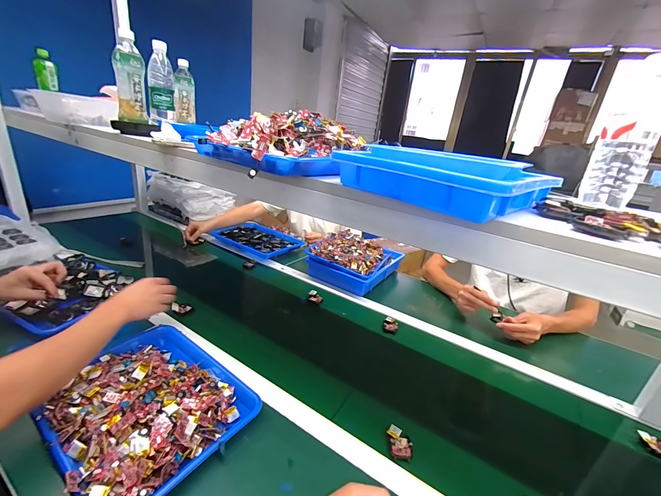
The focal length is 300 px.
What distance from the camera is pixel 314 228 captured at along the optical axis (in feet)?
4.533

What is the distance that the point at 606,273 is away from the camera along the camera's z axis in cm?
28.1

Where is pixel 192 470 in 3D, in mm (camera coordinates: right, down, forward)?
(-191, 308, 414)

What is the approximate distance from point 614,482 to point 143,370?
39.03 inches

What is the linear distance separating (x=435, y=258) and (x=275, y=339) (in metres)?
0.734

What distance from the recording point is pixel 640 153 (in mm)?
461

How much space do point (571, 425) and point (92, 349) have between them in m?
1.210

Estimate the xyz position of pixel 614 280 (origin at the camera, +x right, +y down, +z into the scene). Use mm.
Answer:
(265, 30, 279)

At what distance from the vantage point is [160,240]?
152.2 centimetres

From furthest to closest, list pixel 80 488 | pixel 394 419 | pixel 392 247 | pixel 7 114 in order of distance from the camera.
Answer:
pixel 392 247, pixel 7 114, pixel 394 419, pixel 80 488

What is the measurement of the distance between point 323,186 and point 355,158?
0.075 m

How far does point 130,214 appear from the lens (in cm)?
142.0

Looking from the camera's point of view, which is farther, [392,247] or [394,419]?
[392,247]

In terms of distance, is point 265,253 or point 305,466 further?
point 265,253

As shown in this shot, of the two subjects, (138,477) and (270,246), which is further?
(270,246)

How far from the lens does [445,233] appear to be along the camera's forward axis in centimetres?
35.0

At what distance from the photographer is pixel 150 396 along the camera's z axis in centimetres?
49.7

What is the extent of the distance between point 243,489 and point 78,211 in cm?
197.7

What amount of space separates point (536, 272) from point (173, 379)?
589mm

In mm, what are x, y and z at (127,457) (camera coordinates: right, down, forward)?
(-275, 284, 406)

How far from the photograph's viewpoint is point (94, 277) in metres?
0.786

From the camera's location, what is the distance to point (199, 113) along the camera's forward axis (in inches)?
77.03

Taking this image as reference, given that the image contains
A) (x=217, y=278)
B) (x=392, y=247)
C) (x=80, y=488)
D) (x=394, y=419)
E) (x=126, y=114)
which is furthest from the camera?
(x=392, y=247)
